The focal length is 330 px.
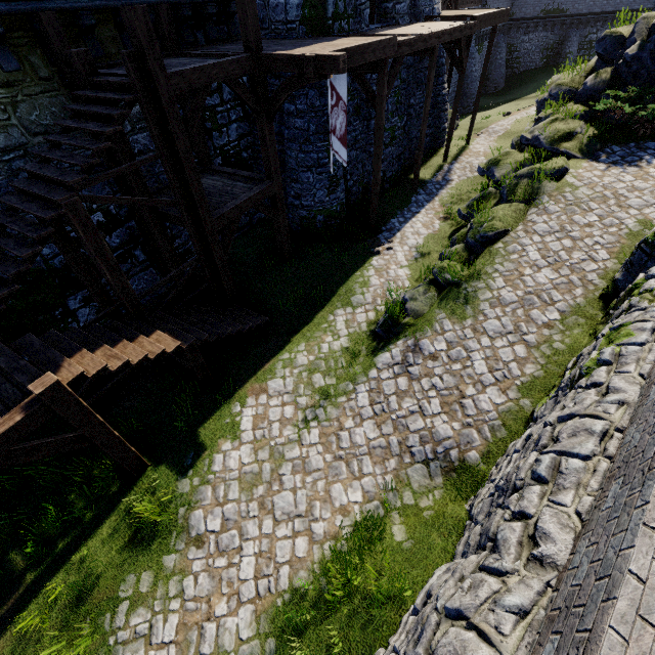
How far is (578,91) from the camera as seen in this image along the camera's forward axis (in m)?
14.0

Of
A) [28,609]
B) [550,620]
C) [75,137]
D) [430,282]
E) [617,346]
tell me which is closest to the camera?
[550,620]

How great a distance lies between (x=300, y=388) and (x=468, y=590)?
5.59 m

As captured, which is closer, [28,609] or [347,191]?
[28,609]

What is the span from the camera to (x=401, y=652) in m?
3.47

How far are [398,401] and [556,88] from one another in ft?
57.4

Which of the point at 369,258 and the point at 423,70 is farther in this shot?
the point at 423,70

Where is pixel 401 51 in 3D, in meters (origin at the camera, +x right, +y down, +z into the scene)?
(2.34, -8.70, 10.33)

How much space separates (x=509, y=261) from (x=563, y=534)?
7792 mm

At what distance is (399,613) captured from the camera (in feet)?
14.4

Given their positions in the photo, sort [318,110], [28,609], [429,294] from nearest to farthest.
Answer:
[28,609] → [429,294] → [318,110]

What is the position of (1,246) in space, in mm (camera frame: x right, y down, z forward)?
(-5863, -1463, 5891)

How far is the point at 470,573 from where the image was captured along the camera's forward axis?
3404mm

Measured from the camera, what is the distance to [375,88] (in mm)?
13727

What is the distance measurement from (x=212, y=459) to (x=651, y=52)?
2025cm

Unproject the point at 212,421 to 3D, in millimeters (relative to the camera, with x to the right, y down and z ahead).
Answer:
(-2718, 2210, 7730)

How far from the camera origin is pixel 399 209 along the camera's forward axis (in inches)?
582

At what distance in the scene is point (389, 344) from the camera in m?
8.69

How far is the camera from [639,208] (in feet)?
31.0

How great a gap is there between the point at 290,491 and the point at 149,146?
1065 cm

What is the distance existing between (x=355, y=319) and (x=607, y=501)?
24.4ft

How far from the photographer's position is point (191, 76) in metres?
6.90

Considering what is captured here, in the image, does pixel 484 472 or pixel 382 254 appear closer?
pixel 484 472
